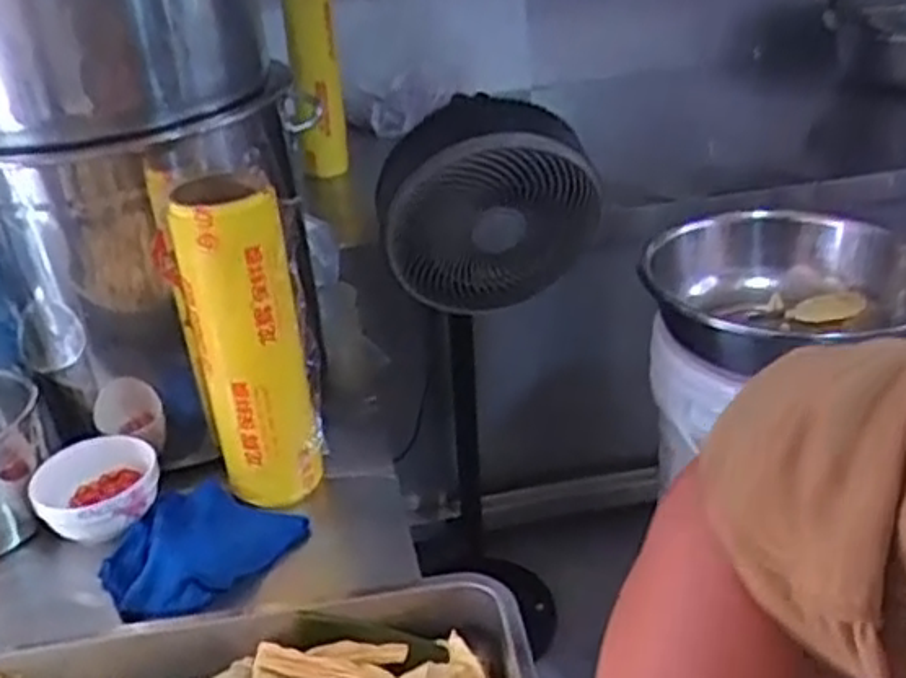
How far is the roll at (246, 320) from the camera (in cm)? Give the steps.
Opposite edges: (214, 174), (281, 508)
True span ~ 32.3 cm
Span in pixels = sqrt((281 - 214)**2 + (508 - 174)**2) = 341 px
Focal length ~ 950 px
Distance = focal length * true span / span in pixels = 950 * 32.3 / 341 = 90.0 cm
